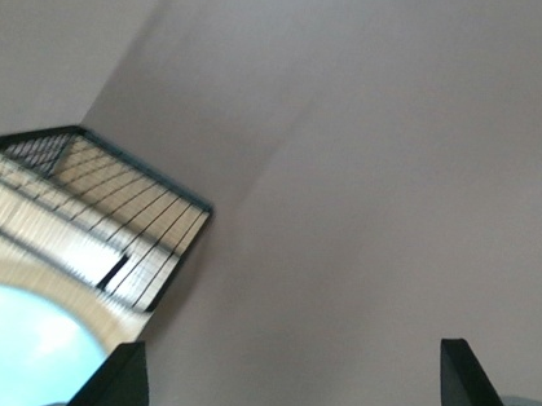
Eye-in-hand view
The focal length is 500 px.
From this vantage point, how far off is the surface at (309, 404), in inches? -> Roughly 22.7 in.
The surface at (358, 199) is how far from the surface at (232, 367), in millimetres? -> Roughly 232 mm.
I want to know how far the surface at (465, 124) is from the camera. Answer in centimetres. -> Roughly 49.6 cm.
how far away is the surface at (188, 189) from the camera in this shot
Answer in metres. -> Roughly 0.523 m.
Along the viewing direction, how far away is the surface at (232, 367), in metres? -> Roughly 0.568 m.
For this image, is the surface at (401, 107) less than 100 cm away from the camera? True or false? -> True.
